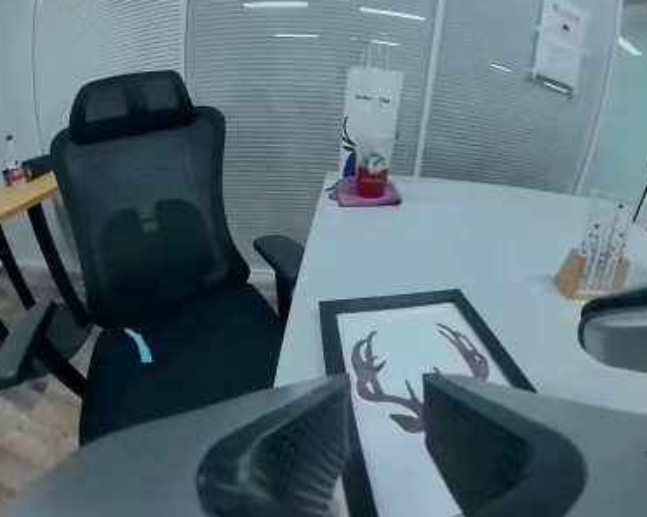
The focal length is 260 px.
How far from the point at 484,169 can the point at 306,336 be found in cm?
133.1

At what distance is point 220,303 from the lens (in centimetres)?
74.3

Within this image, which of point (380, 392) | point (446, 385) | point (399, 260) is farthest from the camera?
point (399, 260)

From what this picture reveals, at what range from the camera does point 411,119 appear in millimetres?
1057

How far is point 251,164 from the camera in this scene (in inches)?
49.45

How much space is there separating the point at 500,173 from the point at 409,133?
1.815ft

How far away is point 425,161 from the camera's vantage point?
1148 mm

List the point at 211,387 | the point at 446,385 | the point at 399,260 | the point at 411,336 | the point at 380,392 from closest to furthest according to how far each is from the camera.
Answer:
the point at 446,385
the point at 380,392
the point at 411,336
the point at 399,260
the point at 211,387

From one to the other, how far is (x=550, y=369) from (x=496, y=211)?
437 millimetres

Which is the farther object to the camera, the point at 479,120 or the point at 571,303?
the point at 479,120

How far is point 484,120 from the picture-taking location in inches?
39.52

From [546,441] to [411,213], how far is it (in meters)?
0.478

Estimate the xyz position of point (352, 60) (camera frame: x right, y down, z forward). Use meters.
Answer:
(0.085, -0.862, 0.964)

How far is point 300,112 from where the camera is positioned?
111.0 cm

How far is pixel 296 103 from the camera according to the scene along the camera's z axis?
1091 millimetres

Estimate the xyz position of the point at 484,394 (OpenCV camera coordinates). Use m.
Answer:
(0.053, 0.049, 0.075)

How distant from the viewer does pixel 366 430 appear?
154 millimetres

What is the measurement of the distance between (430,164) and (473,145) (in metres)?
0.249

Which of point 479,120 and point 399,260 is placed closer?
point 399,260

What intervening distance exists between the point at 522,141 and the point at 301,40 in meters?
1.198

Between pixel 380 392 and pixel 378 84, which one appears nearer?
pixel 380 392

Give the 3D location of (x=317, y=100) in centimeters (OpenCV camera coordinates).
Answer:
(-5.4, -70.7, 107.5)

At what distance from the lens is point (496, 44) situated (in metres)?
0.803
